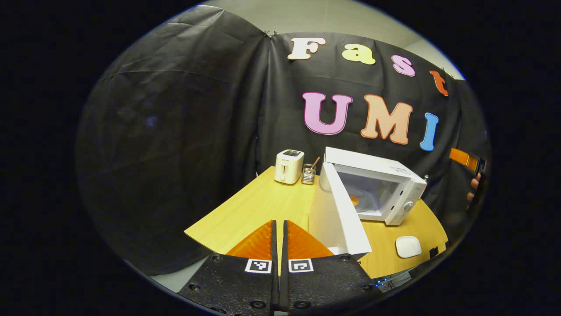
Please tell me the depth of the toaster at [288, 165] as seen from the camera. 72.2 centimetres
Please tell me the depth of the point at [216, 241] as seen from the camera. 32.4 centimetres
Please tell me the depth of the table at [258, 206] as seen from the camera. 54.0 centimetres
